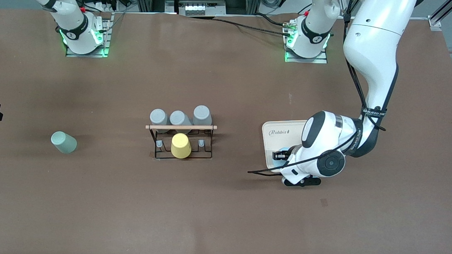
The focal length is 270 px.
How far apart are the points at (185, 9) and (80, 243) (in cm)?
196.5
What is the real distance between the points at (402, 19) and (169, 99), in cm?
82.8
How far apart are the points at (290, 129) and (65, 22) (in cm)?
103.2
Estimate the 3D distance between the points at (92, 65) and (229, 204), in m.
0.88
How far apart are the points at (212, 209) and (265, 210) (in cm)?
20.1
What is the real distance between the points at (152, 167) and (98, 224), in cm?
29.3
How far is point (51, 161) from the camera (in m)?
1.10
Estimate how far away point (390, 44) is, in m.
0.60
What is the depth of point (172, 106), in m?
1.19
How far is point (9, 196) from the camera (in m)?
1.06
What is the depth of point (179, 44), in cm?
127.9
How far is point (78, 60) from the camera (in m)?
1.26
